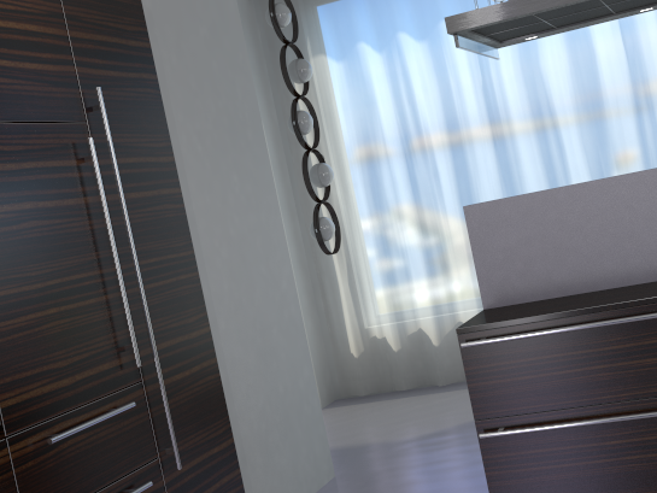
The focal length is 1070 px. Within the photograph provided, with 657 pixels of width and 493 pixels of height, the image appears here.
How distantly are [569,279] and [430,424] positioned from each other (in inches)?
93.6

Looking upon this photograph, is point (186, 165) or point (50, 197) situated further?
point (186, 165)

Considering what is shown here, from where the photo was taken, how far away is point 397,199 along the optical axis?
7706 mm

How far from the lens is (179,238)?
457 centimetres

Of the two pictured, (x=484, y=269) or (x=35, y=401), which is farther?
(x=484, y=269)

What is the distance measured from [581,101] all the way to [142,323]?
13.1 feet

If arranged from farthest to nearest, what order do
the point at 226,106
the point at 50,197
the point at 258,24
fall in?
the point at 258,24 > the point at 226,106 > the point at 50,197

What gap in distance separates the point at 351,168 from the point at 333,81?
25.3 inches

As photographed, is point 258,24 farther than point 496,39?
Yes

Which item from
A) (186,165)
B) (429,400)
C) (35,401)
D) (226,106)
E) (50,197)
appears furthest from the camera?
(429,400)

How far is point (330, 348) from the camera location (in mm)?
8080

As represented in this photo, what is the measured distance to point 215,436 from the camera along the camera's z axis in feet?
14.9

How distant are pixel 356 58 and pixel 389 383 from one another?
2.39 meters

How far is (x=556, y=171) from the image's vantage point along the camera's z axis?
23.8 feet

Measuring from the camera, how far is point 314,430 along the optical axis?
5601 mm

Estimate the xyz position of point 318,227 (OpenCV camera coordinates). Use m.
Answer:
(-0.06, -0.12, 6.66)

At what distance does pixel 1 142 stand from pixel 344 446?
341 centimetres

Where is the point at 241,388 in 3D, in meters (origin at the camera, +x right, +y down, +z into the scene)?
(-0.40, 0.66, 4.96)

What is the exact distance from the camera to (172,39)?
496cm

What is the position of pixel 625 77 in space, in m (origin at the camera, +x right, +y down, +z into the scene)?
(1.97, -1.12, 6.99)

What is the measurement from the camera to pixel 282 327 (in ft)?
18.0

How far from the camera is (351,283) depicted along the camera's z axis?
786cm

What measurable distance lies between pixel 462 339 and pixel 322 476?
183cm
